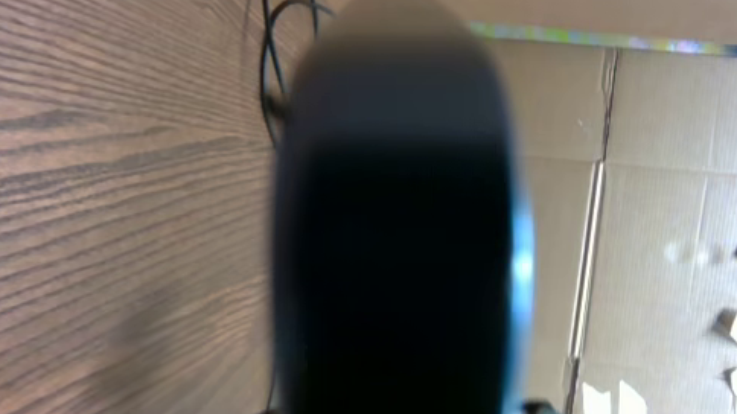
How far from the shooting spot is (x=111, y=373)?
0.908 ft

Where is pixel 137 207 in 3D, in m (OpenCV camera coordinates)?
(-0.128, 0.000, 0.283)

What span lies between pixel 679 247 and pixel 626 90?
31.4 cm

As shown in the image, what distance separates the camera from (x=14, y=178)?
0.668 ft

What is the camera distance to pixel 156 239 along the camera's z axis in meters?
0.30

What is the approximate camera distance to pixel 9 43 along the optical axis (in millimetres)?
196

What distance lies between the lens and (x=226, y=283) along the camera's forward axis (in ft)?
1.33

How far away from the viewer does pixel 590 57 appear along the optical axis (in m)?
0.90

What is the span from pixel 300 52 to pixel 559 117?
1.956 feet

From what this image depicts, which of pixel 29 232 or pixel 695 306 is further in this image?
pixel 695 306

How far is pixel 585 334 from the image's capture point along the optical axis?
0.95 metres

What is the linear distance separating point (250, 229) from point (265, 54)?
0.499 feet

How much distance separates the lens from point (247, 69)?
40.2 centimetres

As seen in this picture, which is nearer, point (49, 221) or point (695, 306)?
point (49, 221)

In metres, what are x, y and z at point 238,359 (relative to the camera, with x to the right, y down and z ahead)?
(-0.113, 0.133, 0.441)

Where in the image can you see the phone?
(398, 227)

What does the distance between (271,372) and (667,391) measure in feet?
2.67

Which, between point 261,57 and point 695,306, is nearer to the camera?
point 261,57
